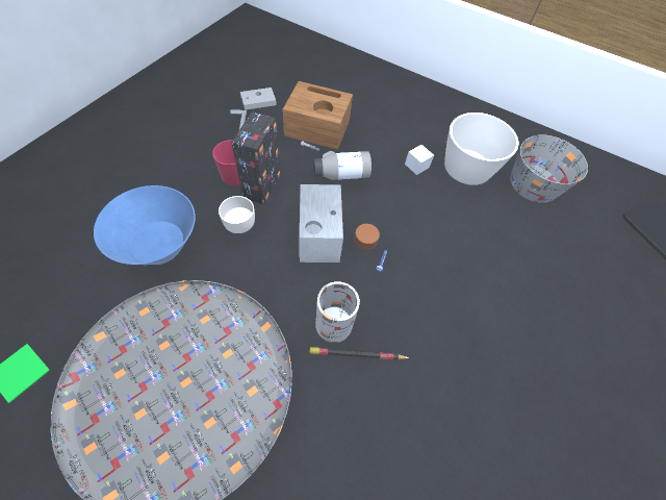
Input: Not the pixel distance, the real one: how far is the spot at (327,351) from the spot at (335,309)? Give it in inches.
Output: 2.3
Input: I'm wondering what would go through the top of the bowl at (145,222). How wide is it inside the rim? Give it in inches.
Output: 5.1
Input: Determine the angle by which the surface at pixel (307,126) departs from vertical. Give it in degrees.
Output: 0
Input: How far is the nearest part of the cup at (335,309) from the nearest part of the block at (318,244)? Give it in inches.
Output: 2.9
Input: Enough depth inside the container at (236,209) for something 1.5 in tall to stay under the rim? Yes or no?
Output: No
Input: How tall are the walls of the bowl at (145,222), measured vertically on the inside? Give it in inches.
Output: 2.0
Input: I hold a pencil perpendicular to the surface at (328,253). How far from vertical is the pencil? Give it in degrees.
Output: 90
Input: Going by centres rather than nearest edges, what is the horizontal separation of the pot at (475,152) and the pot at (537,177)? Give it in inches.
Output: 4.8
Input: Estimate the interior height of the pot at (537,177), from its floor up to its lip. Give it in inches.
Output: 2.4
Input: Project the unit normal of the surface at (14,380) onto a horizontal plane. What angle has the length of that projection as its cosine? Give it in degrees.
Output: 90
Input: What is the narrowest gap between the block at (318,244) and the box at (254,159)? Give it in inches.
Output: 2.4
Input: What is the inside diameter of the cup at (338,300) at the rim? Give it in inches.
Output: 1.8
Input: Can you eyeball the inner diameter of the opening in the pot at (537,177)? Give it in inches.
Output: 4.3
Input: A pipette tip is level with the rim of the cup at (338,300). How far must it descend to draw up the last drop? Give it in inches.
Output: 2.9
